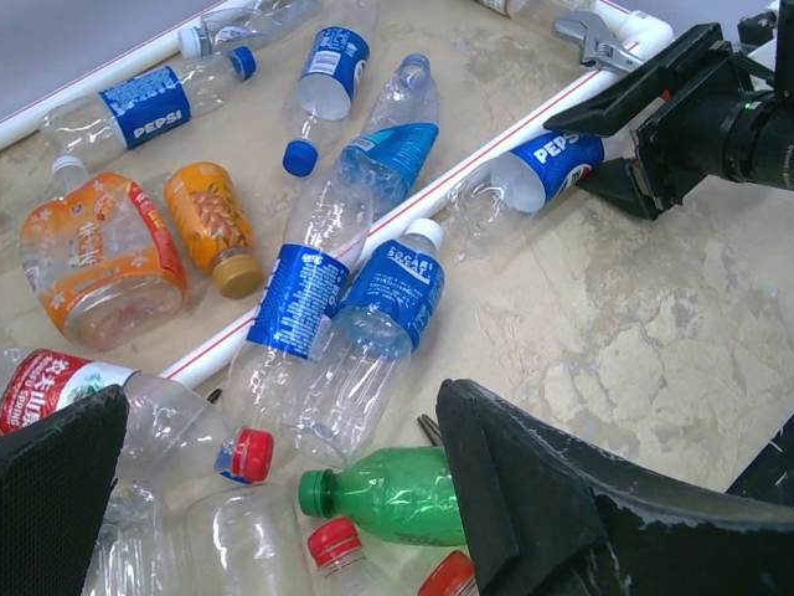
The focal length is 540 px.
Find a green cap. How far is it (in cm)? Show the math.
Position in the image: (313, 493)
Opposite edges: (316, 471), (316, 515)
Apparent size = 515 - 471 = 44 px
Actual size ~ 2.9 cm
Distance from the camera = focal length * actual size / apparent size = 540 * 2.9 / 44 = 35.6 cm
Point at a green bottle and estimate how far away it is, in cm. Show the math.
Position in the image: (393, 491)
Opposite edges: (382, 450), (382, 538)
Apparent size = 538 - 450 = 88 px
Actual size ~ 5.4 cm
Distance from the camera = focal length * actual size / apparent size = 540 * 5.4 / 88 = 33.1 cm
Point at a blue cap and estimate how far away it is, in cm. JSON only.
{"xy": [302, 154], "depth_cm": 49.1}
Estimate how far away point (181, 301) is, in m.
0.454
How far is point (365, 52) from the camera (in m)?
0.553
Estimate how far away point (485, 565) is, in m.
0.114
